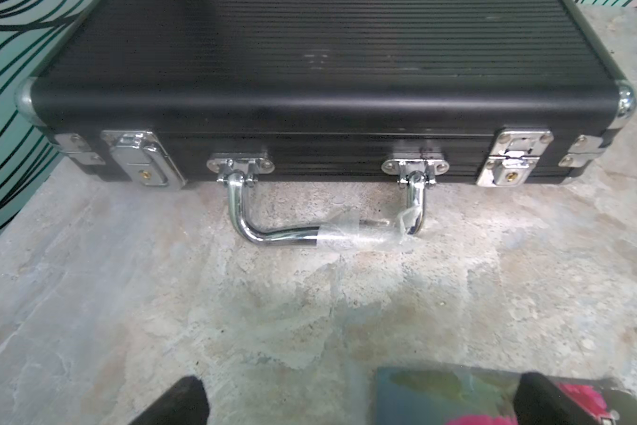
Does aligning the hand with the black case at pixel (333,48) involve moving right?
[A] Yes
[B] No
B
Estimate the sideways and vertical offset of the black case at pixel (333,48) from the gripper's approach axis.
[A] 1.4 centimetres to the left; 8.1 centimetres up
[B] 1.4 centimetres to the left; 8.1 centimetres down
A
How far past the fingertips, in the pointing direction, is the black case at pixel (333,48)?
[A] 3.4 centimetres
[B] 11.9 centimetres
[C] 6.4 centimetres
B
